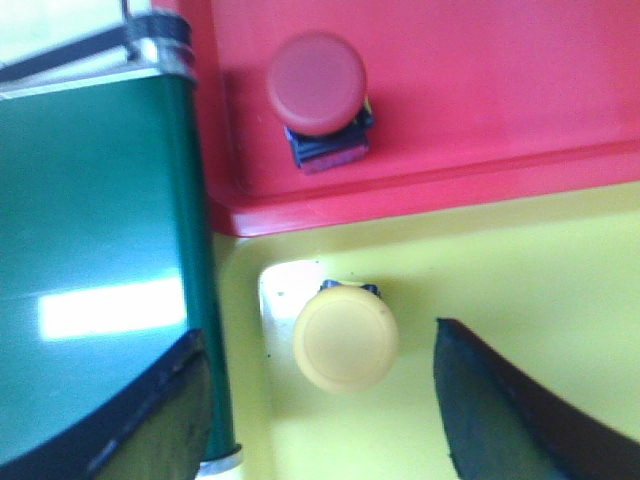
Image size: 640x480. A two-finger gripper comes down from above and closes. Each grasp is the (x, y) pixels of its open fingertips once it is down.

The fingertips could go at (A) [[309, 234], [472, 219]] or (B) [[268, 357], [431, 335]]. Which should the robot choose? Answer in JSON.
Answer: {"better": "B", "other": "misses"}

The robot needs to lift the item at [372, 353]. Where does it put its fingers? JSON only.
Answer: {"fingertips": [[275, 322], [418, 334]]}

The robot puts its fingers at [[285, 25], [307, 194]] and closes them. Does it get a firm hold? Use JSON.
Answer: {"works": true}

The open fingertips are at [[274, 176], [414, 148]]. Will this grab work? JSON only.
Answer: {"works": false, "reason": "slips"}

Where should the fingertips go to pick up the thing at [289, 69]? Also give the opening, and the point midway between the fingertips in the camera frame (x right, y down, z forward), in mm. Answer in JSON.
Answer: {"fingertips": [[252, 119], [390, 92]], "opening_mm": 61, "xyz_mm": [2, -53, 215]}

